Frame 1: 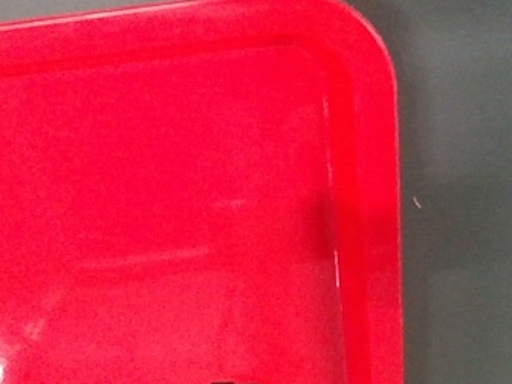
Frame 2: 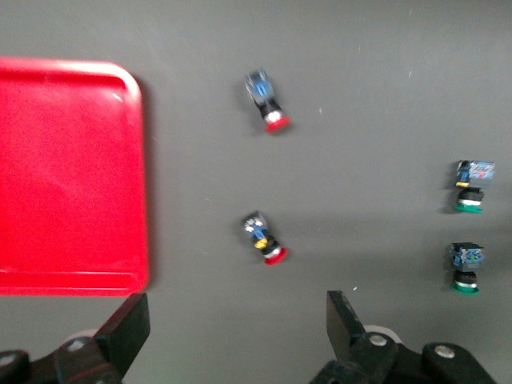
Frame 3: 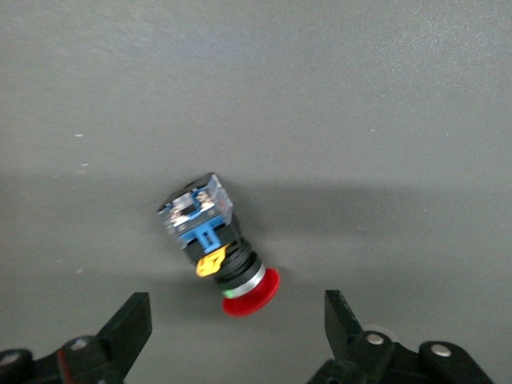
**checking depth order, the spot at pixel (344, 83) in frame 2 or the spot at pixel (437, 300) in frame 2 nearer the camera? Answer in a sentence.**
The spot at pixel (344, 83) in frame 2 is closer to the camera.

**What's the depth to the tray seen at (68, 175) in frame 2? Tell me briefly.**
The depth is 451 mm.

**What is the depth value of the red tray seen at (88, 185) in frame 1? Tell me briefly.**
Looks like 250 mm.

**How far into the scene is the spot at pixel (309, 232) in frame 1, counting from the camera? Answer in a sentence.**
The camera is 255 mm from the spot at pixel (309, 232) in frame 1.

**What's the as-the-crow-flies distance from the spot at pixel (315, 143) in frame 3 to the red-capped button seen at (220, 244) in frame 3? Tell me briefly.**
The distance is about 83 mm.

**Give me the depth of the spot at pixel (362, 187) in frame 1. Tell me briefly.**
217 mm.

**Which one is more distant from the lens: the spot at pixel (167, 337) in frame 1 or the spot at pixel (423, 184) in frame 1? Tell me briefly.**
The spot at pixel (167, 337) in frame 1 lies farther out.

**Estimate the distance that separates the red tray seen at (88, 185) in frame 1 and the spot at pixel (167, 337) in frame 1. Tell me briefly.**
85 mm

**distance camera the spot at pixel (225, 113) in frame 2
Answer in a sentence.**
The spot at pixel (225, 113) in frame 2 sits about 444 mm away.

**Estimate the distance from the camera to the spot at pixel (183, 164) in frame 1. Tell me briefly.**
That's 243 mm.

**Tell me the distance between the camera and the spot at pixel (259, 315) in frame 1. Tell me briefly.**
Around 276 mm.

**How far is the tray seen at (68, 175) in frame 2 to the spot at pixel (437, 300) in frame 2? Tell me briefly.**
About 617 mm, straight-line.

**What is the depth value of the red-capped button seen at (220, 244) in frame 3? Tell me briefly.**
Around 161 mm.

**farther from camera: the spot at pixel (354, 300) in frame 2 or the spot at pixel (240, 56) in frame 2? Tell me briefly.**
The spot at pixel (354, 300) in frame 2, I'd say.

